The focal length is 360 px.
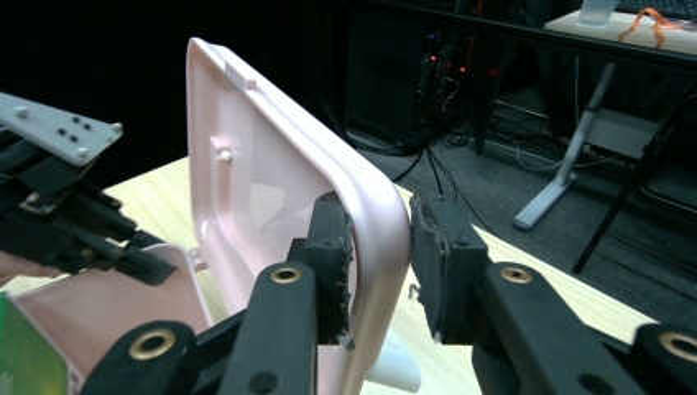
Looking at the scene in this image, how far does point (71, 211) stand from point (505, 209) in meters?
1.515

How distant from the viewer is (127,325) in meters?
0.309

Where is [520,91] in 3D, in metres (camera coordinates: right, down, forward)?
(0.981, -0.601, 2.024)

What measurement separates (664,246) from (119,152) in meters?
1.992

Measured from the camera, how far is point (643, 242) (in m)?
1.356

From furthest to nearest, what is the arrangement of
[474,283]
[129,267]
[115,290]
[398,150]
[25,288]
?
1. [398,150]
2. [25,288]
3. [115,290]
4. [129,267]
5. [474,283]

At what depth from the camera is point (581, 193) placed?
5.208 feet

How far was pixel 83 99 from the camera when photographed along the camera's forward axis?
1036mm

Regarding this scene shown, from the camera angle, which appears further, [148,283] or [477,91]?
[477,91]

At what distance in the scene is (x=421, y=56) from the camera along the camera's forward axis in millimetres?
1532

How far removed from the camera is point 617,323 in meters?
0.379

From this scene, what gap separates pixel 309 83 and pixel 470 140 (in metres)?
0.938

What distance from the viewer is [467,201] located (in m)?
1.550

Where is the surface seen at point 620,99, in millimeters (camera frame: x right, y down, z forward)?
(994, -355, 1292)

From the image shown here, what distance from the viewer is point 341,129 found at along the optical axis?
1.697 meters

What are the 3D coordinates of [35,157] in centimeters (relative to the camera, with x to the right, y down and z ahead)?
(-18.7, -2.4, 21.2)

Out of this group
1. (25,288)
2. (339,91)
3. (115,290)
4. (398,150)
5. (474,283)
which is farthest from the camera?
(398,150)

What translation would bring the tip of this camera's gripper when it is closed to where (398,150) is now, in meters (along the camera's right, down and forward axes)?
(0.249, -0.242, 1.711)

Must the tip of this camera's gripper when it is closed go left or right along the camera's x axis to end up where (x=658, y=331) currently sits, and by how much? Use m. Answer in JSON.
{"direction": "right", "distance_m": 0.042}

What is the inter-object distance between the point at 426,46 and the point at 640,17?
80.5 centimetres

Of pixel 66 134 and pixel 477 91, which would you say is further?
pixel 477 91

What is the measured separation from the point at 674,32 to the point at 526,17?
842 millimetres

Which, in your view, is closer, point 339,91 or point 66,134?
point 66,134

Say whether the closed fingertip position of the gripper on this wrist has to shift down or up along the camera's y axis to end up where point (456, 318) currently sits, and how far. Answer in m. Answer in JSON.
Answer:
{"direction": "down", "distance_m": 0.020}

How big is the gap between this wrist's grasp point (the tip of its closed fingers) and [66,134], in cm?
21.7

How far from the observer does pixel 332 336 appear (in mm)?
79

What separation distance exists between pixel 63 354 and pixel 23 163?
0.168m
